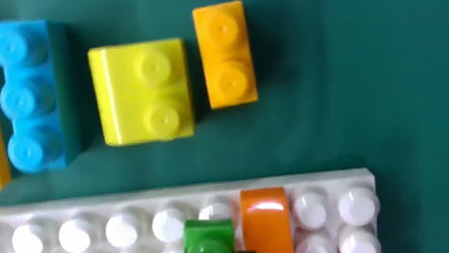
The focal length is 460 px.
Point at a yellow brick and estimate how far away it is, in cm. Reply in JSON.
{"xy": [139, 72], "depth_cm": 27.6}
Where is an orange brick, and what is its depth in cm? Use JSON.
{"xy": [264, 202], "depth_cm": 31.1}
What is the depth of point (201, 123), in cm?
34.1
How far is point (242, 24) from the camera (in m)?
0.278
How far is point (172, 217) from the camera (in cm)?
32.0
